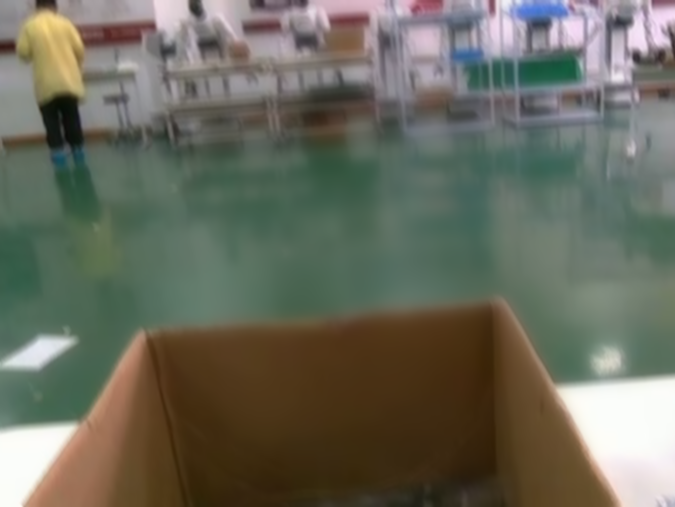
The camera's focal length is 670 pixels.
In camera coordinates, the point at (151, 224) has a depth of fifteen feet.
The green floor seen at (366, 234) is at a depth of thirteen feet.
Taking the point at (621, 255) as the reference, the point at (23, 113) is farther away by thirteen feet.
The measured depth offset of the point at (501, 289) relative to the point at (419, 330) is eight feet.
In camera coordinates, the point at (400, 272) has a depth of eleven feet.
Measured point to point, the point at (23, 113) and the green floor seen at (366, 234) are seventeen feet apart.
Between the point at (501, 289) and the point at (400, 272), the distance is two feet.
